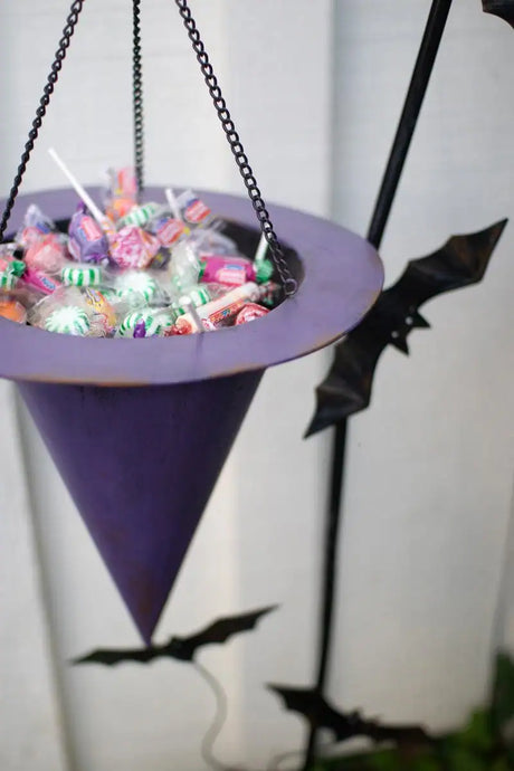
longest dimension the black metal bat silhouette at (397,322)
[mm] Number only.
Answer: 166
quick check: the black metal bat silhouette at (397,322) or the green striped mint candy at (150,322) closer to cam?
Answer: green striped mint candy
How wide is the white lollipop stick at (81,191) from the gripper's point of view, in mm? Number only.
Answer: 4
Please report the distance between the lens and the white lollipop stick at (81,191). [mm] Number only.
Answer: 581
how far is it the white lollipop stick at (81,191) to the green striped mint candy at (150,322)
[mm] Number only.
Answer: 109
